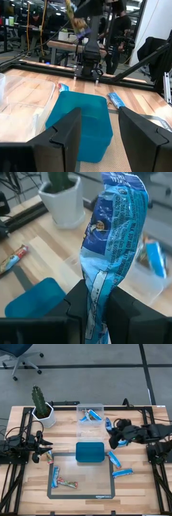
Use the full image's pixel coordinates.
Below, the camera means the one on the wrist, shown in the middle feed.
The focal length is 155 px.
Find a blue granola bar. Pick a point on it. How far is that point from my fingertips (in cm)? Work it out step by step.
Where the fingertips would meet: pixel (94, 285), depth ≈ 10.9 cm
Blue granola bar: pixel (114, 234), depth ≈ 8.2 cm
Forward = object depth - fingertip depth = 8.2 - 10.9 = -2.7 cm
Right of the fingertips ≈ 0.8 cm
Down from the fingertips ≈ -3.1 cm
Total distance = sqrt(forward^2 + right^2 + down^2) = sqrt((-2.7)^2 + 0.8^2 + (-3.1)^2) = 4.2 cm
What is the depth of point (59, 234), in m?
0.56
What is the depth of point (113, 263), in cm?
8.4
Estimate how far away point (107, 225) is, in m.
0.08
